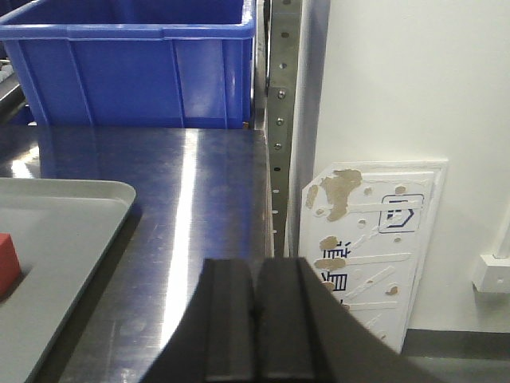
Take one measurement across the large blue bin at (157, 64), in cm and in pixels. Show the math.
Real span: about 31.9 cm
Edge pixels: (13, 64), (251, 64)
Span in the image = 251 - 13 = 238 px
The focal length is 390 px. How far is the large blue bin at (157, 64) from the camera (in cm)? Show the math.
Depth = focal length * real span / span in the image = 390 * 31.9 / 238 = 52.3 cm
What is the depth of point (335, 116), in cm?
76.1
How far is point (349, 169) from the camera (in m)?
0.810
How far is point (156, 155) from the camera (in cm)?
48.2
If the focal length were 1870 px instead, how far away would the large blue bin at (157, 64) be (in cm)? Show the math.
Depth = focal length * real span / span in the image = 1870 * 31.9 / 238 = 250.6 cm
